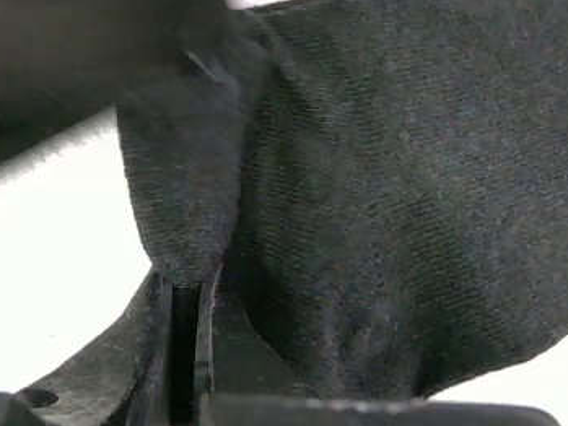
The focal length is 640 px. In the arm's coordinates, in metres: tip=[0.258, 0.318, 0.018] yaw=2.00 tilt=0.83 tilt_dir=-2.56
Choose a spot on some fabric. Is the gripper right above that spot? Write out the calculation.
Fabric: pixel (464, 163)
Going straight down, the gripper lands at: (199, 274)
Gap right in the picture ≈ 0.061 m
Gap up in the picture ≈ 0.028 m
Picture right, in the arm's axes = (cos(yaw), sin(yaw)) = (cos(2.00), sin(2.00)) = (-0.416, 0.909)
Picture up, in the arm's axes = (-sin(yaw), cos(yaw)) = (-0.909, -0.416)
Move = gap right · picture right + gap up · picture up = 0.061 · (-0.416, 0.909) + 0.028 · (-0.909, -0.416) = (-0.051, 0.044) m
Goal = tip + move = (0.258, 0.318) + (-0.051, 0.044) = (0.207, 0.362) m
Length of the move = √((-0.051)² + 0.044²) = 0.067 m
Lined up (within 0.02 m)? 0.067 ≥ 0.02, so no
